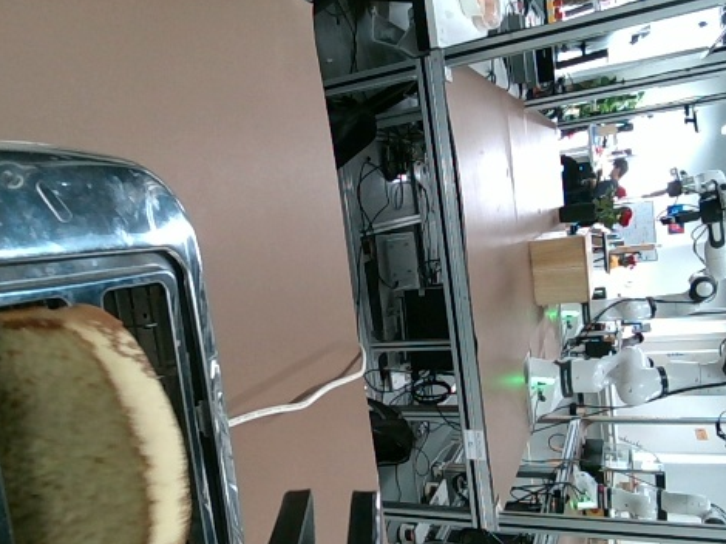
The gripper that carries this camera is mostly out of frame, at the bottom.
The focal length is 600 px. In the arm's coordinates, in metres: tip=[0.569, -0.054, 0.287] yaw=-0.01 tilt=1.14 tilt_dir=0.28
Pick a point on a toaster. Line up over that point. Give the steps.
Toaster: pixel (45, 227)
Going straight down, the gripper lands at: (111, 501)
Gap right in the picture ≈ -0.013 m
Gap up in the picture ≈ 0.095 m
Picture right, in the arm's axes = (cos(yaw), sin(yaw)) = (cos(-0.01), sin(-0.01)) = (1.000, -0.010)
Picture up, in the arm's axes = (-sin(yaw), cos(yaw)) = (0.010, 1.000)
Move = gap right × picture right + gap up × picture up = -0.013 × (1.000, -0.010) + 0.095 × (0.010, 1.000) = (-0.012, 0.095) m
Goal = tip + move = (0.569, -0.054) + (-0.012, 0.095) = (0.557, 0.041) m
Distance to move = √((-0.012)² + 0.095²) = 0.096 m
Lined up before moving (within 0.02 m)? 0.096 ≥ 0.02, so no
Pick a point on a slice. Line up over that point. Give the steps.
Slice: pixel (78, 450)
Going straight down, the gripper lands at: (111, 501)
Gap right in the picture ≈ -0.006 m
Gap up in the picture ≈ 0.017 m
Picture right, in the arm's axes = (cos(yaw), sin(yaw)) = (cos(-0.01), sin(-0.01)) = (1.000, -0.010)
Picture up, in the arm's axes = (-sin(yaw), cos(yaw)) = (0.010, 1.000)
Move = gap right × picture right + gap up × picture up = -0.006 × (1.000, -0.010) + 0.017 × (0.010, 1.000) = (-0.006, 0.017) m
Goal = tip + move = (0.569, -0.054) + (-0.006, 0.017) = (0.563, -0.037) m
Distance to move = √((-0.006)² + 0.017²) = 0.018 m
Lined up before moving (within 0.02 m)? 0.018 < 0.02, so yes
